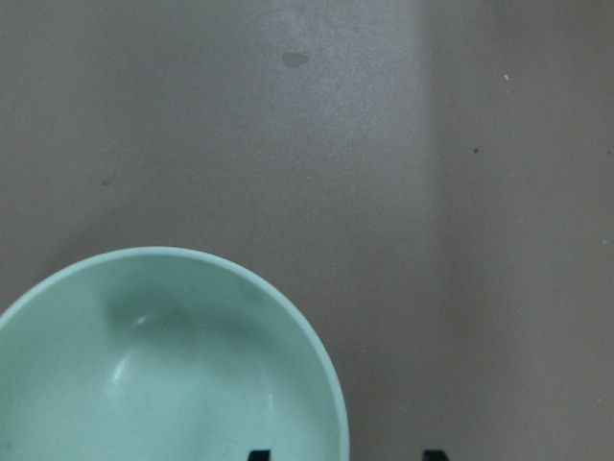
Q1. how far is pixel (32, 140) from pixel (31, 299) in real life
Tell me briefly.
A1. They're about 10.3 centimetres apart.

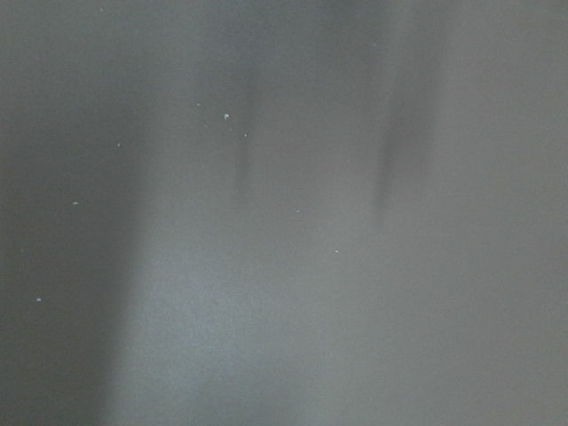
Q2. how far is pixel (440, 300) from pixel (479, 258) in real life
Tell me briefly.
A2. They're about 4.3 centimetres apart.

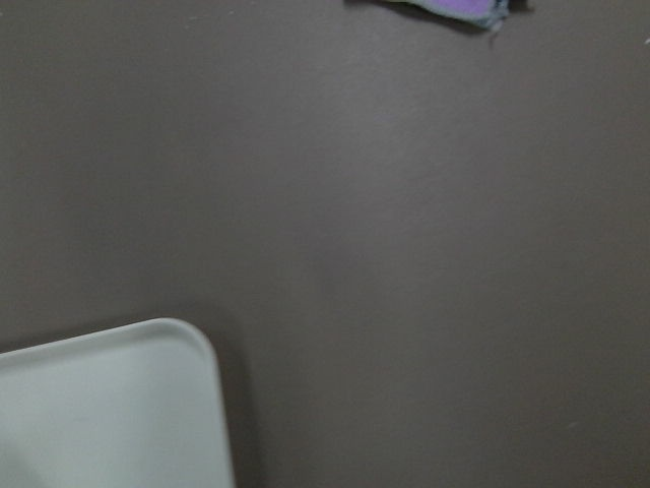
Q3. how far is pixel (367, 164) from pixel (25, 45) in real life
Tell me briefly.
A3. They're about 26.4 centimetres apart.

